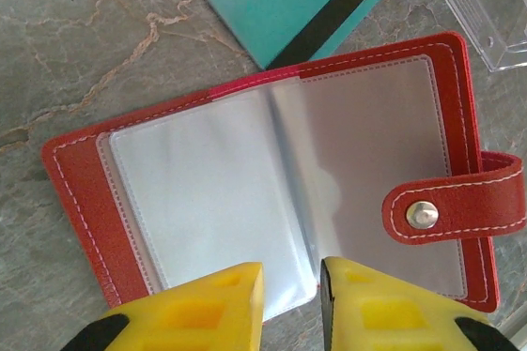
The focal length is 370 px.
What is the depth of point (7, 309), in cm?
11.5
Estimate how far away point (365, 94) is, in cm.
12.9
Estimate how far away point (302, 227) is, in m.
0.157
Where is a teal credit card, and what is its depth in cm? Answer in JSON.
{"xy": [290, 4], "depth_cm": 15.8}
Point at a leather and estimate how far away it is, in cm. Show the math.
Position in the image: (478, 205)
Edges: (383, 205), (524, 189)
Size in pixels = √((524 - 383)² + (205 - 189)²) = 142 px
Actual size ≈ 4.2 cm
Depth = focal length · actual size / size in pixels = 370 · 4.2 / 142 = 10.9 cm
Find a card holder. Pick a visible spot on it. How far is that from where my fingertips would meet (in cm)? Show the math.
Where the fingertips would meet: at (292, 277), depth ≈ 9.4 cm
Card holder: at (285, 168), depth ≈ 14.9 cm
Ahead = object depth - fingertip depth = 14.9 - 9.4 = 5.5 cm
Right of the fingertips ≈ -0.2 cm
Down from the fingertips ≈ -2.4 cm
Straight-line distance = √(ahead² + right² + down²) = √(5.5² + (-0.2)² + (-2.4)²) = 6.0 cm
